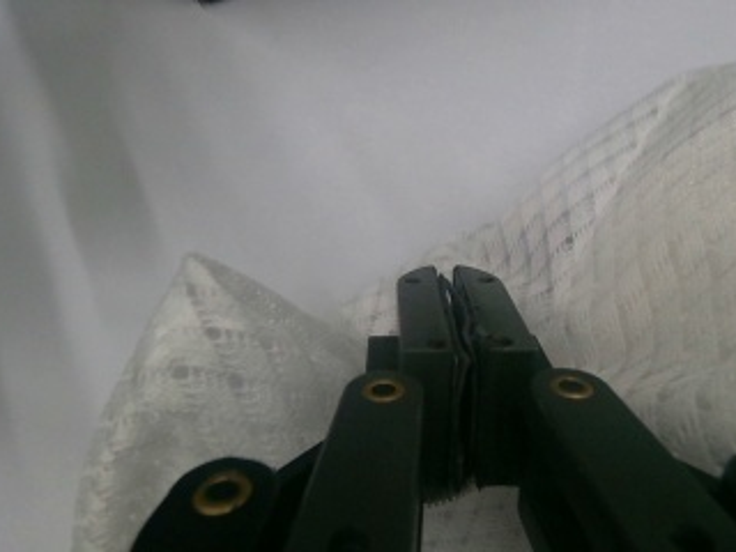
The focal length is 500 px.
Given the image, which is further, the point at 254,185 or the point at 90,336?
the point at 254,185

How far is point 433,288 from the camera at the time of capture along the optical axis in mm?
97

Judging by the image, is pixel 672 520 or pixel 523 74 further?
pixel 523 74

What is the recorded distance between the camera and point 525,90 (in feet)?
0.611

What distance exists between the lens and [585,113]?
181 millimetres

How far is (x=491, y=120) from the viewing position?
0.180 meters

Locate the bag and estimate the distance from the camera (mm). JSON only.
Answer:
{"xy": [700, 231], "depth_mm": 138}

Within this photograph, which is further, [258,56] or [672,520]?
[258,56]

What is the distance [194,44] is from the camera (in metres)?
0.195

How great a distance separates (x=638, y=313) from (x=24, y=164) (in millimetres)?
196

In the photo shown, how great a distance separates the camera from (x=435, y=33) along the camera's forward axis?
0.200 metres

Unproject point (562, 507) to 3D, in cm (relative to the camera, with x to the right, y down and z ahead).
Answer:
(2.4, 2.9, 6.0)

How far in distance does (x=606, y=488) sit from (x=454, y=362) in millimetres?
30

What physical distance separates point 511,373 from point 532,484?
1.6 cm

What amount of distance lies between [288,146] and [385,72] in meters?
0.050

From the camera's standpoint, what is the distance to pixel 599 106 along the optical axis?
183 millimetres

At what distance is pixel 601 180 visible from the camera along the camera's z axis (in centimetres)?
15.9

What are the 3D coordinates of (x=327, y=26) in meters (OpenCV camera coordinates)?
(-0.016, -0.100, 0.201)
